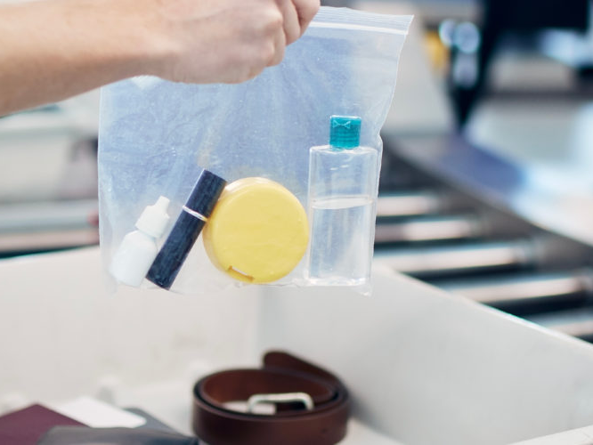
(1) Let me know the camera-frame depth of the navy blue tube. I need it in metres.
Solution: 0.877
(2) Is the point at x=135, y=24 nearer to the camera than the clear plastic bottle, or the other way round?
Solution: point at x=135, y=24
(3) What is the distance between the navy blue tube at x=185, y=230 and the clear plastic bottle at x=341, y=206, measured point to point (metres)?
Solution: 0.136
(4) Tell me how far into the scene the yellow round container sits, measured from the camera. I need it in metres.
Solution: 0.862
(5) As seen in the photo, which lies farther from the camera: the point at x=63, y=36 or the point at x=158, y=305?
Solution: point at x=158, y=305
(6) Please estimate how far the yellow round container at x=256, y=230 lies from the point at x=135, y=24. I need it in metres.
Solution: 0.185
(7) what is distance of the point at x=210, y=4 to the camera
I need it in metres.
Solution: 0.786
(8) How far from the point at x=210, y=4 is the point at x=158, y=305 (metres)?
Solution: 0.537
